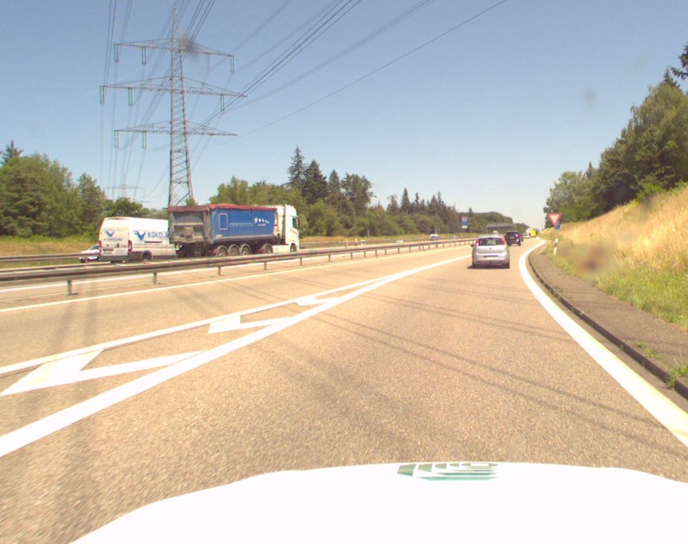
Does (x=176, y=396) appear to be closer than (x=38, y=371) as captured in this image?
Yes

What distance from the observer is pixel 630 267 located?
53.5ft

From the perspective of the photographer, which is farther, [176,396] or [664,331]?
[664,331]

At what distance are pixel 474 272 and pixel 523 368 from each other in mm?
17734

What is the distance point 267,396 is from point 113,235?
3036cm

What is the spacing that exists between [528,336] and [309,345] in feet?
10.5

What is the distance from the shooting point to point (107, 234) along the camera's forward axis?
3391 centimetres

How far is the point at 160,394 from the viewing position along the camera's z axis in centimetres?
626

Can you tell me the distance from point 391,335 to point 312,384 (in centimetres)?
317

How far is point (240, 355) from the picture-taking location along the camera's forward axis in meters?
8.11

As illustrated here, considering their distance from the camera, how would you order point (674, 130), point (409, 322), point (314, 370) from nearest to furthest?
point (314, 370) < point (409, 322) < point (674, 130)

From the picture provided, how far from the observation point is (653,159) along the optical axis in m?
59.4

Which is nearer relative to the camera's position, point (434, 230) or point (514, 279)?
point (514, 279)

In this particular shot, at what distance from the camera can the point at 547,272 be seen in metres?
20.8

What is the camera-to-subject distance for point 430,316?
11.5 m

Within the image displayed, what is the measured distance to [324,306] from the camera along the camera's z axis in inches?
535

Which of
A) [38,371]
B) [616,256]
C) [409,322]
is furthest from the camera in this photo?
[616,256]

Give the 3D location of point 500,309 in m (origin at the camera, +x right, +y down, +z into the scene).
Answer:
(3.20, 0.75, 12.16)

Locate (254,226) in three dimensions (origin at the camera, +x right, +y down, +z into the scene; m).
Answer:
(-5.09, -2.79, 38.64)

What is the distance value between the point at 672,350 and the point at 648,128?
62487 millimetres

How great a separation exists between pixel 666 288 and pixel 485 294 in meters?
4.42

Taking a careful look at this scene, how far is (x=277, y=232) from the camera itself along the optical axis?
4212 cm

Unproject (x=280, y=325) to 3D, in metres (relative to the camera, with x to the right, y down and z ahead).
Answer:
(-0.96, 0.86, 10.75)
